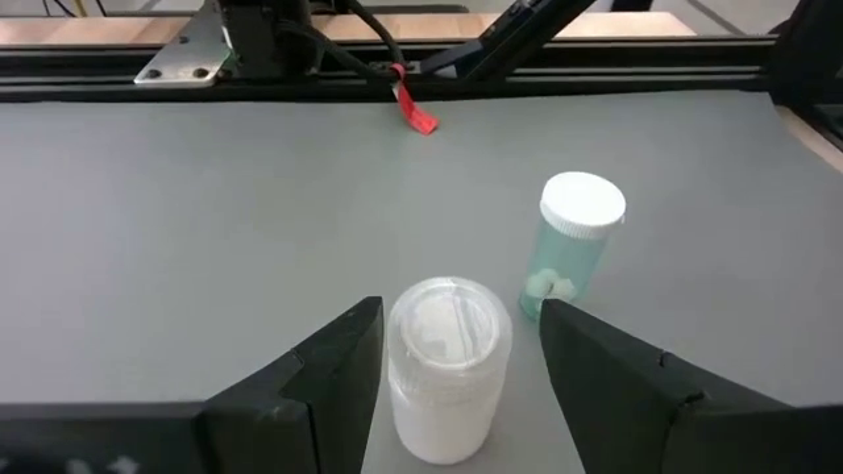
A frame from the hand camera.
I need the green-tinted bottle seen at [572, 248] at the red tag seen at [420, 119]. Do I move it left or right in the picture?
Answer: left
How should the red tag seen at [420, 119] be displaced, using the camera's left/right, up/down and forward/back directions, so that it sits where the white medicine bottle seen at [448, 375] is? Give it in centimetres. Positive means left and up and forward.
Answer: -0.8, -10.7, -16.0
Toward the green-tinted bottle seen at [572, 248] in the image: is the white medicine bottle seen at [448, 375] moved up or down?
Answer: up
